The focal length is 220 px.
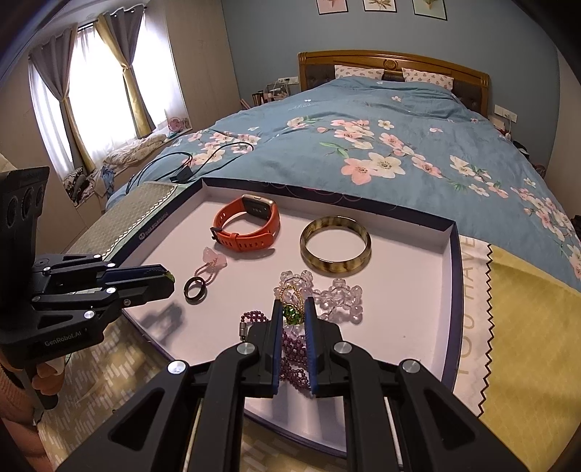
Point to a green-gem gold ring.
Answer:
(292,307)

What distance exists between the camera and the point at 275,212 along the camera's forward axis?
209 mm

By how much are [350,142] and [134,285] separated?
0.522 m

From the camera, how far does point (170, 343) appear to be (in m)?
0.147

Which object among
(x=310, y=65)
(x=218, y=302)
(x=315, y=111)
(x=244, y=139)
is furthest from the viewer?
(x=310, y=65)

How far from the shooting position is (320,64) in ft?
5.094

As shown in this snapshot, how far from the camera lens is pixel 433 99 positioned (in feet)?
3.407

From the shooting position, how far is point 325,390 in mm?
67

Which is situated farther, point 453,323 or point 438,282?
point 438,282

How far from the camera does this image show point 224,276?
18.7 cm

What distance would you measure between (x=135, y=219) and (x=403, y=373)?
0.380 m

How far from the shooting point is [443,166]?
18.76 inches

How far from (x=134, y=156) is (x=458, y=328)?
7.585 feet

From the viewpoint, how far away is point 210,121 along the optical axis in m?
2.137

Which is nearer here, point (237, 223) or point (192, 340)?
point (192, 340)

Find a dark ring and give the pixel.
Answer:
(195, 289)

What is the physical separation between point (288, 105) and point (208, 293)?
122.1 centimetres

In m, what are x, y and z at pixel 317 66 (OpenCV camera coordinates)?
(0.244, -1.775, 1.586)

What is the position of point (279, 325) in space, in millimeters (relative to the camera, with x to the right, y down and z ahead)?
(-6, 34, 100)
